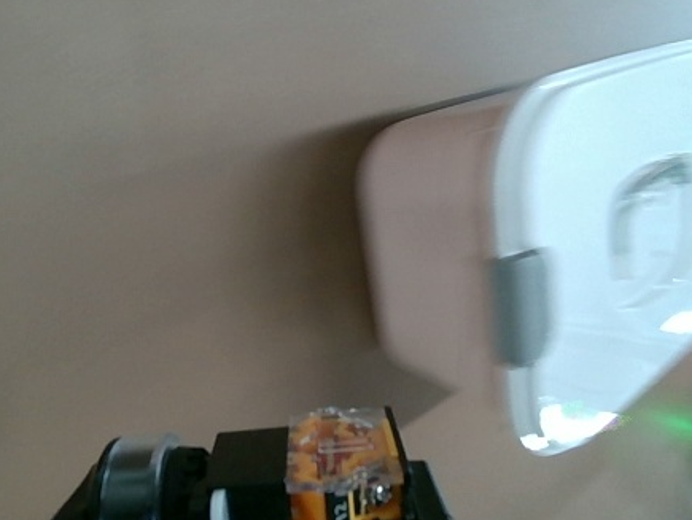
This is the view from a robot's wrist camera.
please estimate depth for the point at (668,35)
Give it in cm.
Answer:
Around 75.9 cm.
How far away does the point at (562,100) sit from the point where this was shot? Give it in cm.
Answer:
34.1 cm or so.
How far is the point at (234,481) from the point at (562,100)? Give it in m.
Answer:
Somewhere around 0.288 m.
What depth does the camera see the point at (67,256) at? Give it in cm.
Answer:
Roughly 32.3 cm.
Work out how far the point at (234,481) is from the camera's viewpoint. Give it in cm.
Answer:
Depth: 12.5 cm.
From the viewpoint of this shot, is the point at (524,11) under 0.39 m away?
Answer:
No
